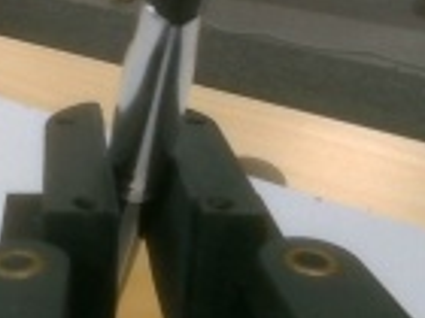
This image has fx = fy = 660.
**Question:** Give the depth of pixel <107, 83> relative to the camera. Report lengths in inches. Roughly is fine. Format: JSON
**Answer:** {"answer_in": 20}

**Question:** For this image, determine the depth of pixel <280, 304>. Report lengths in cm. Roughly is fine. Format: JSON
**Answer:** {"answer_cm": 7}

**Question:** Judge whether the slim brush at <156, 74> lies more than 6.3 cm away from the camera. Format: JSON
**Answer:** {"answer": true}

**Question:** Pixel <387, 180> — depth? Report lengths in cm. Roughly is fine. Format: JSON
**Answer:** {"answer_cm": 44}

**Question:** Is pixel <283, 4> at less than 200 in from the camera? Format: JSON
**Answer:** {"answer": true}

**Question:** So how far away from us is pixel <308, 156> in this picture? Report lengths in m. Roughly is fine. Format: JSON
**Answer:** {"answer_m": 0.45}

